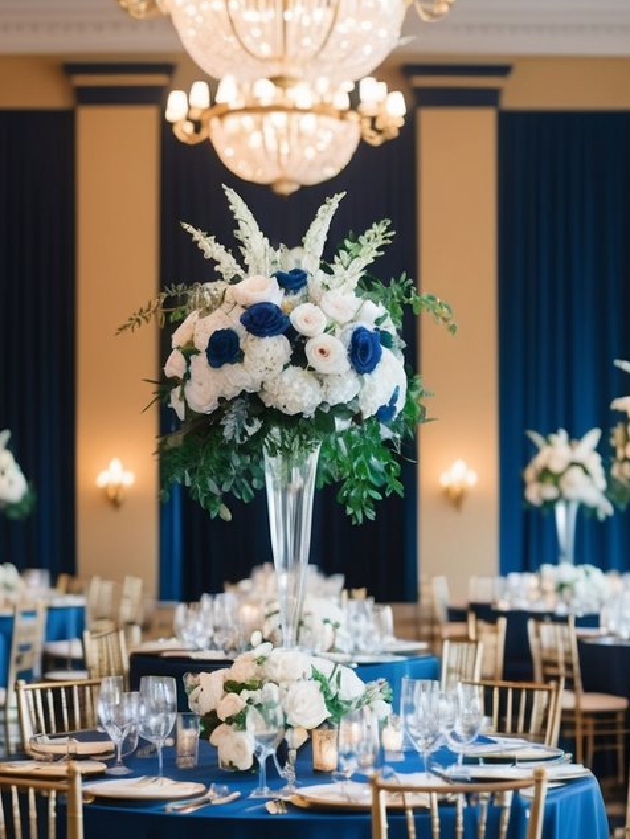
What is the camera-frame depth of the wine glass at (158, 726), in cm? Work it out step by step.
Edge pixels: (159, 676), (159, 776)
True size across the view ≈ 28.7 cm
Size in pixels = 776 - 676 = 100 px
Focal length ≈ 1630 px
Distance = focal length · true size / size in pixels = 1630 · 28.7 / 100 = 467.8 cm
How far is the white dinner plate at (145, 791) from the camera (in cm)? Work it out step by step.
Edge pixels: (83, 789), (208, 790)
True size across the view ≈ 33.4 cm
Size in pixels = √((208 - 83)² + (790 - 789)²) = 125 px
Distance = focal length · true size / size in pixels = 1630 · 33.4 / 125 = 435.5 cm
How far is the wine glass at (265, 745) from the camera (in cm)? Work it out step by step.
Edge pixels: (264, 702), (267, 798)
True size across the view ≈ 26.9 cm
Size in pixels = √((267 - 264)² + (798 - 702)²) = 96 px
Distance = focal length · true size / size in pixels = 1630 · 26.9 / 96 = 456.7 cm
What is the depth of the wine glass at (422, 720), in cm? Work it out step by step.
Edge pixels: (422, 680), (424, 771)
True size across the view ≈ 25.3 cm
Size in pixels = √((424 - 422)² + (771 - 680)²) = 91 px
Distance = focal length · true size / size in pixels = 1630 · 25.3 / 91 = 453.2 cm
